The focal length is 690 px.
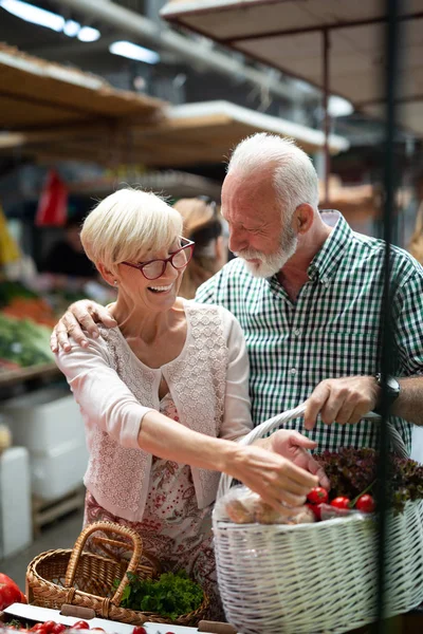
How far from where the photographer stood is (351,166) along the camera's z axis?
3662mm

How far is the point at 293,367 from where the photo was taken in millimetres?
1729

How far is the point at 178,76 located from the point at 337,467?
12.2 feet

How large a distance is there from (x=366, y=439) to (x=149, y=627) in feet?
2.15

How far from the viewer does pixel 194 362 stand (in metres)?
1.56

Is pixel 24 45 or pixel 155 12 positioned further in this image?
pixel 155 12

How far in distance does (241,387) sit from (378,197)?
2.11 feet

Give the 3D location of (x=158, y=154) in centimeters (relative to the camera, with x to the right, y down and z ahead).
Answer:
(-40, -123, 524)

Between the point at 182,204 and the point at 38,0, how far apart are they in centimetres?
224

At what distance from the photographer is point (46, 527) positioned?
4.18 meters

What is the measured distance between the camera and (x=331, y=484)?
132cm

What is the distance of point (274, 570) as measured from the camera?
46.1 inches

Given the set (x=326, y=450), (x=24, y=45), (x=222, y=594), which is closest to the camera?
(x=222, y=594)

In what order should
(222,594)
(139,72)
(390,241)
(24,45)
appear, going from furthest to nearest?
(139,72) > (24,45) > (222,594) > (390,241)

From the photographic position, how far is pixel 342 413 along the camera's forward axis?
135 cm

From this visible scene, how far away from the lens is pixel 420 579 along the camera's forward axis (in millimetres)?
1309

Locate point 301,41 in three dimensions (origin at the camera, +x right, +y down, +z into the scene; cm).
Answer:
(34, -105, 264)

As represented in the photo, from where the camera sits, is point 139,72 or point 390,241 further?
point 139,72

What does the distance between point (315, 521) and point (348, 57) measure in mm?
2201

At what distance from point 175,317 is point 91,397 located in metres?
0.30

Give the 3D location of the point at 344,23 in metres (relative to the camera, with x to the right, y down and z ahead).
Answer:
(0.45, -1.00, 2.36)

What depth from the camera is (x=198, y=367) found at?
5.11 feet
